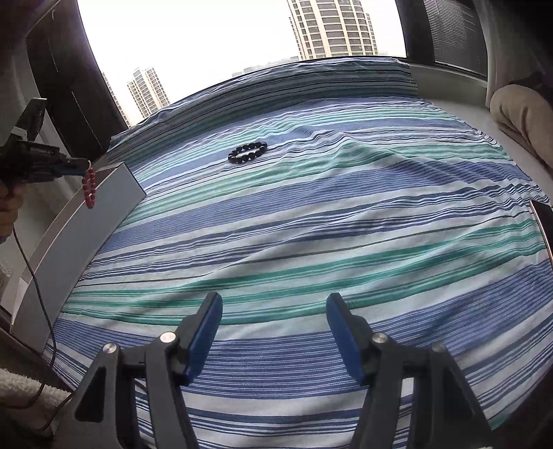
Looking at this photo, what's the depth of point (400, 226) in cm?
19.3 centimetres.
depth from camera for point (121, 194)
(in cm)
36.2 centimetres.
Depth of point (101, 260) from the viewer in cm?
30.7 centimetres.
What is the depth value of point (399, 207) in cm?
20.5 centimetres.
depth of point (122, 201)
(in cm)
36.8 centimetres.
